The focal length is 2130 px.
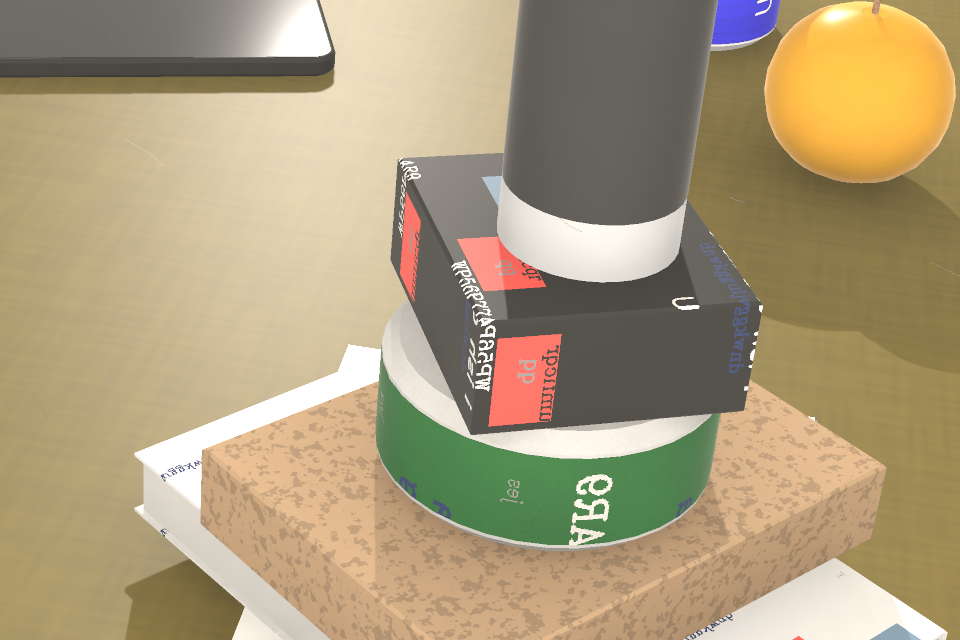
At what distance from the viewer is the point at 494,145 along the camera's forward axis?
0.80 m

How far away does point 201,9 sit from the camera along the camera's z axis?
86.7 centimetres

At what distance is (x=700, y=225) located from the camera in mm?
515

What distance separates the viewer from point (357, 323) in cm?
68.9

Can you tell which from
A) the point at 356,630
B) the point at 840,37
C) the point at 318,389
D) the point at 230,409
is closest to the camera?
the point at 356,630

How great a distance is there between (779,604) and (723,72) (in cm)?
38.2

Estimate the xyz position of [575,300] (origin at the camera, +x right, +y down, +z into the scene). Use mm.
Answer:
(22, -4, 480)

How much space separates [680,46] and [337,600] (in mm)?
153

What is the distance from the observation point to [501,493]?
0.50 metres

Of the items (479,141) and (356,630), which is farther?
(479,141)

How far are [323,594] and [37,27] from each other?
15.83 inches

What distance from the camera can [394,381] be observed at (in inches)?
20.03

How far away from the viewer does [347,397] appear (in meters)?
0.56

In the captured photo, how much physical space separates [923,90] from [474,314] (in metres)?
0.34

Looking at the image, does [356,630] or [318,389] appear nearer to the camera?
[356,630]

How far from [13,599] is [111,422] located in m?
0.09

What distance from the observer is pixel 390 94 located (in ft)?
2.74

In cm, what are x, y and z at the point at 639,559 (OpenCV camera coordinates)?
(3.8, 5.7, 50.9)

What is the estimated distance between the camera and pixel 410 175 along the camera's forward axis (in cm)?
52.4

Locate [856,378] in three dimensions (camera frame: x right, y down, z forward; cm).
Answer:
(12.1, 1.9, 68.6)

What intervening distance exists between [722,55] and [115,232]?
29.2cm

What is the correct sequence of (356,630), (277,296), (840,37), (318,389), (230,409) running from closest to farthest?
(356,630) < (318,389) < (230,409) < (277,296) < (840,37)

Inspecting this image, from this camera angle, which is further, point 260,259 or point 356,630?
point 260,259
